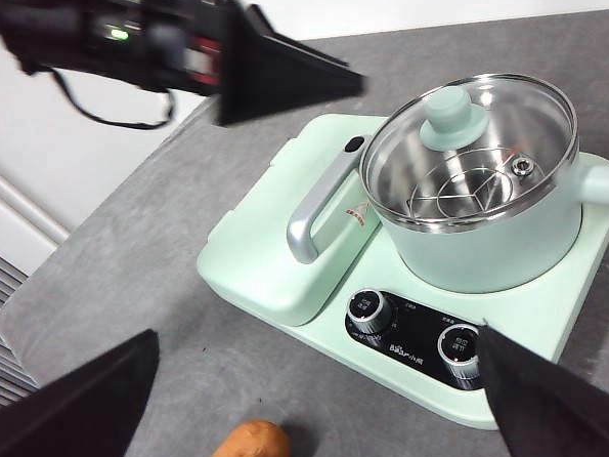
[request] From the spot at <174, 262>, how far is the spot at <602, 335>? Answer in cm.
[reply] 52.9 cm.
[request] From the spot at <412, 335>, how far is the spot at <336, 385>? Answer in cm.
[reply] 10.7 cm.
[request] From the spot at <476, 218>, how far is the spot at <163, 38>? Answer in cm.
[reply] 22.0 cm.
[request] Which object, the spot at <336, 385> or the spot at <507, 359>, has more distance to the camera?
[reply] The spot at <336, 385>.
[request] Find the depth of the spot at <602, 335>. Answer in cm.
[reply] 35.0 cm.
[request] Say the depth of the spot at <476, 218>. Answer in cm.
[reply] 29.8 cm.
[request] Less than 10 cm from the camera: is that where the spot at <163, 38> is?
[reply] Nope.
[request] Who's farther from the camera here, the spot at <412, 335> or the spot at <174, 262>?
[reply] The spot at <174, 262>.
